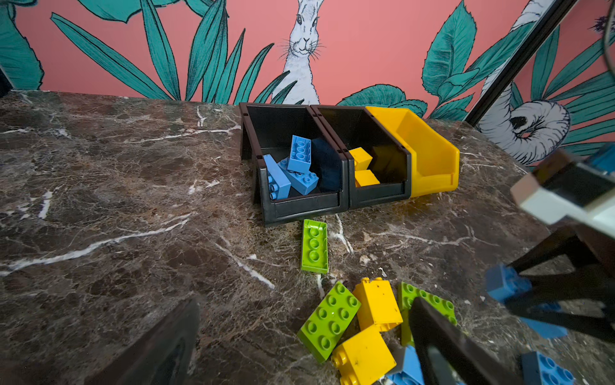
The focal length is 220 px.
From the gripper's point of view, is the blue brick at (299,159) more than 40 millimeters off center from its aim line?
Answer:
no
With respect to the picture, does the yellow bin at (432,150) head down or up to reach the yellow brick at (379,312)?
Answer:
down
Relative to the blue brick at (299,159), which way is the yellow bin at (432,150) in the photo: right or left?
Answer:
right
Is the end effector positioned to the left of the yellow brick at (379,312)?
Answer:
yes
